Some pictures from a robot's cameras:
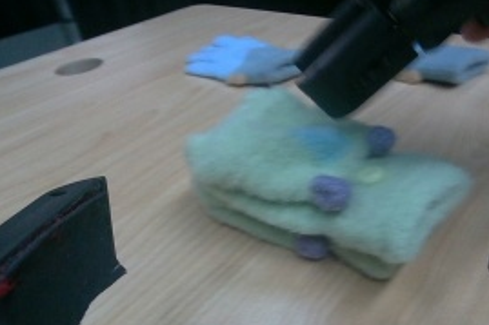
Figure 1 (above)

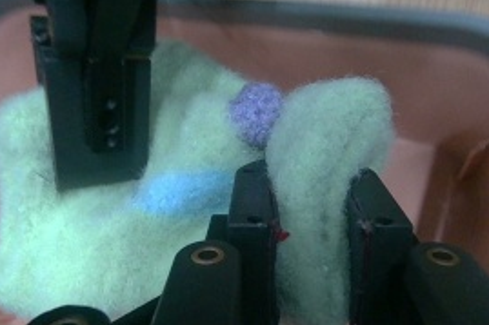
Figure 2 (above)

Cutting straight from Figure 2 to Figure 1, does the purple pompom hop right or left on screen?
right
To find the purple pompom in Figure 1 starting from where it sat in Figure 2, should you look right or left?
right
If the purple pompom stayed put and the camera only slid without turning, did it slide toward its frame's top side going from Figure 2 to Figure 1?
yes
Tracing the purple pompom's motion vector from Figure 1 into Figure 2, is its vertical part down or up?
up
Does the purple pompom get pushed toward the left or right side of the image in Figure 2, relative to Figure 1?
left
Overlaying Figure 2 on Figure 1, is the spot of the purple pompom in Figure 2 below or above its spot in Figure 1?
above
